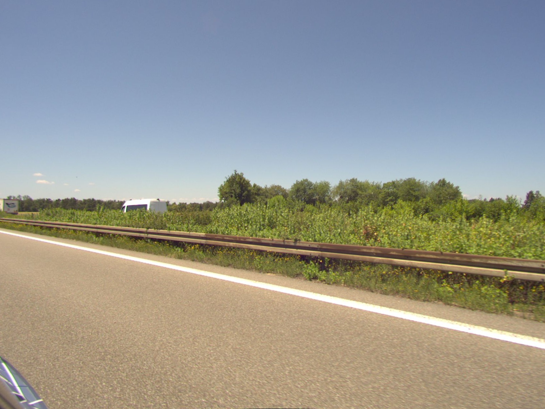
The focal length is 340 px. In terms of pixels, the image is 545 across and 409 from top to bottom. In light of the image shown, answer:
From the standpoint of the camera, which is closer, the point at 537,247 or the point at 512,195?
the point at 537,247

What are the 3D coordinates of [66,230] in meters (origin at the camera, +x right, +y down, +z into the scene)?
(-11.59, 1.43, 19.31)

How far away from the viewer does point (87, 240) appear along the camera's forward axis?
15053mm

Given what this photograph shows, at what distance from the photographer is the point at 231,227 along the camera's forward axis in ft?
36.7

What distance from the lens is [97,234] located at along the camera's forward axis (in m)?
15.6

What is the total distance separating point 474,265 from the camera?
5.24m

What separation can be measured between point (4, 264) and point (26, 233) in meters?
14.8

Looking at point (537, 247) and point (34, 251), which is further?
point (34, 251)

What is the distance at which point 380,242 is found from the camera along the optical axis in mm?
6954

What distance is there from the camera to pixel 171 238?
36.0ft

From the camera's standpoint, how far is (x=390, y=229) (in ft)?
25.3

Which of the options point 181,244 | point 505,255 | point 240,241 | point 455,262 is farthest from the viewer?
point 181,244

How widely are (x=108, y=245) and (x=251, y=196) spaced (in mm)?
56776

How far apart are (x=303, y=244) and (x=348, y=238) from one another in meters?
0.99

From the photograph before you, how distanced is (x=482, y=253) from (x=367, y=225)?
273cm

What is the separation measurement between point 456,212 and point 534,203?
574 cm

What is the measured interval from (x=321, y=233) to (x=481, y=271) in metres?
3.91

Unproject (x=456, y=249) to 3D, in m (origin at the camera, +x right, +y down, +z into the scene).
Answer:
(3.12, 0.74, 5.71)

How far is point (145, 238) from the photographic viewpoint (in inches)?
479

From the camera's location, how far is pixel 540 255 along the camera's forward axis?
488cm

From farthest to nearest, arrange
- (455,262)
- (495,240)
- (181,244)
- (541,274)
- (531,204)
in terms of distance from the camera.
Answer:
(531,204)
(181,244)
(495,240)
(455,262)
(541,274)

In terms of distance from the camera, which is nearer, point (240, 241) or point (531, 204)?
point (240, 241)

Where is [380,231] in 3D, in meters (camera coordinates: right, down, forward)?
(2.52, 0.61, 7.90)
